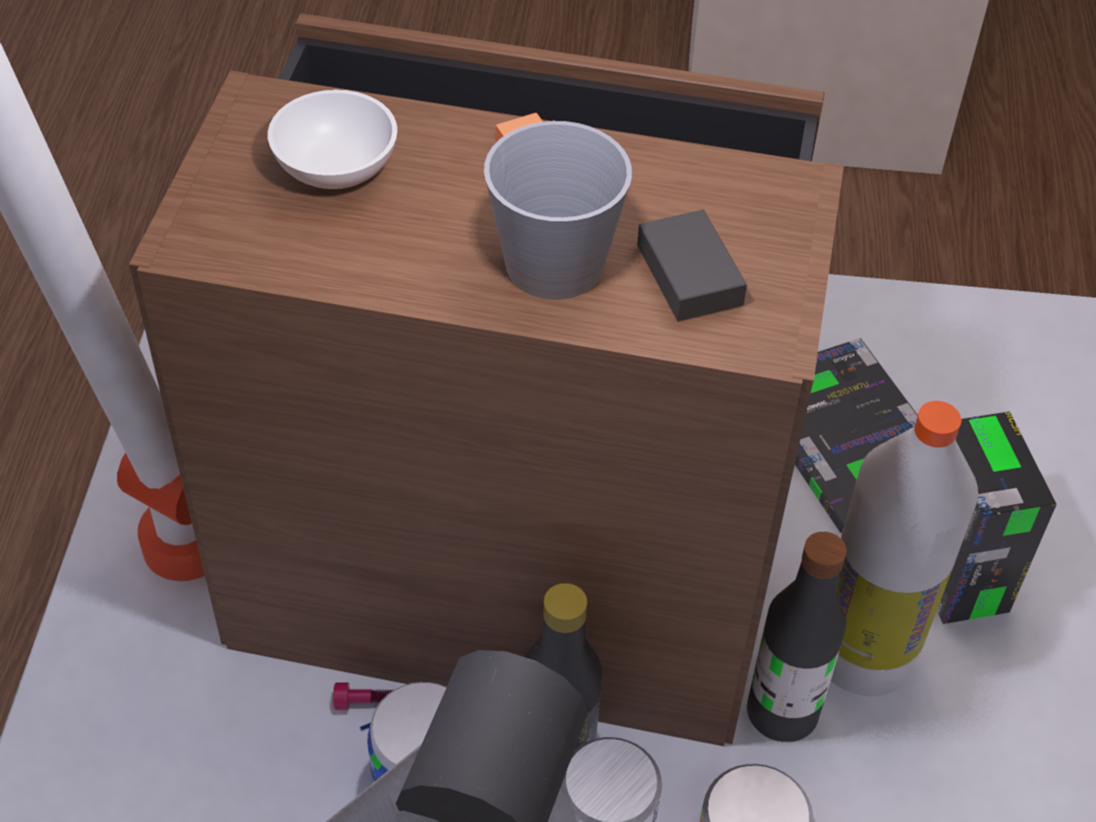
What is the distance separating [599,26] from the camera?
2.952 metres

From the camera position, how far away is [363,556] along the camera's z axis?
4.060 feet

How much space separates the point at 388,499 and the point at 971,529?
1.570ft

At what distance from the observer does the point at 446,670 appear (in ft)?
4.398

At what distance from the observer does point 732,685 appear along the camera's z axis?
4.158ft

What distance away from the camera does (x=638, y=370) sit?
1.015 metres

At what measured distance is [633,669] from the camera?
1.279 metres

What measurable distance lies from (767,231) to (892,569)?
1.002 feet

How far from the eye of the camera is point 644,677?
1285mm

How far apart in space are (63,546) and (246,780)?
0.992 meters

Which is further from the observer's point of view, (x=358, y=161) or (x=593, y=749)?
(x=593, y=749)

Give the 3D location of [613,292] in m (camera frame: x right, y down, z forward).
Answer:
(0.041, -0.074, 1.039)

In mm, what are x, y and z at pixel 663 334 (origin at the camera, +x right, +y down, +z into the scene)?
(71, -47, 1017)

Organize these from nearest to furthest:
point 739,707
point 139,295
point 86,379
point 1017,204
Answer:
point 139,295 → point 739,707 → point 86,379 → point 1017,204

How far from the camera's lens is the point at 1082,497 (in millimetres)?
1511

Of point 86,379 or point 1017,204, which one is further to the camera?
point 1017,204

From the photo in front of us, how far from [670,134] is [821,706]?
1.542ft
